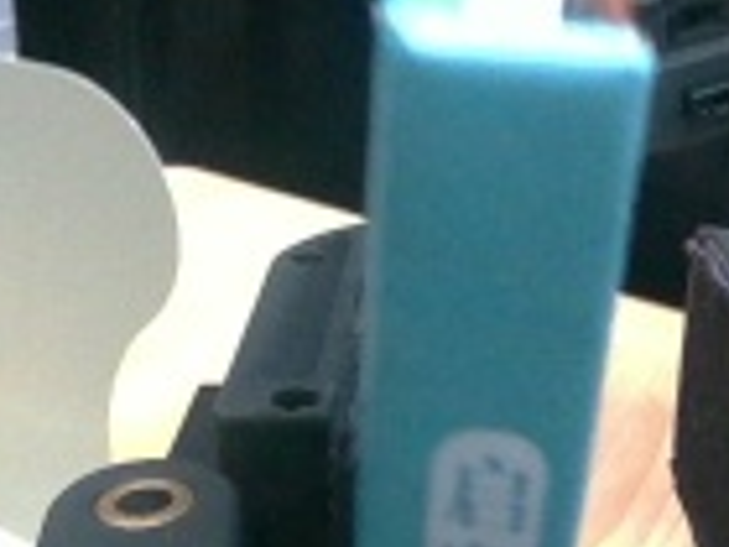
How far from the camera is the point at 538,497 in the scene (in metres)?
0.060

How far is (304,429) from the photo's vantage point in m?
0.073

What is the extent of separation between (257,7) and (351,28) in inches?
6.04

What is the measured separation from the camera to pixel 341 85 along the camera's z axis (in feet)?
5.037

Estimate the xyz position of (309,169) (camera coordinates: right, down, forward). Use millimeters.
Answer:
(-74, -146, 1603)

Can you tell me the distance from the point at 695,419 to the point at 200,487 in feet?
0.164

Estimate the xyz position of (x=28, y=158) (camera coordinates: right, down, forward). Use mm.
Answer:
(-94, -32, 325)

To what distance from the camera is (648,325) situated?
1.833ft

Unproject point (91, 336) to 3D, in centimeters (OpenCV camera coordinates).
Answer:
(-8.0, 1.9, 34.0)

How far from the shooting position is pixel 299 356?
81mm

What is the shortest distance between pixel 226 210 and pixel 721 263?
1.864 feet

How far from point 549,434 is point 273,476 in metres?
0.023

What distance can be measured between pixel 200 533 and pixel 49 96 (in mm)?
264

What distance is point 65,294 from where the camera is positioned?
1.109 ft

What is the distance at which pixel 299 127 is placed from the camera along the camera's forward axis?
159.1 centimetres

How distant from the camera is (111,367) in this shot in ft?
1.116

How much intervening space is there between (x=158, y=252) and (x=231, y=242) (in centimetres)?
30.3

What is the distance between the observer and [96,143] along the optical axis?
31.1cm
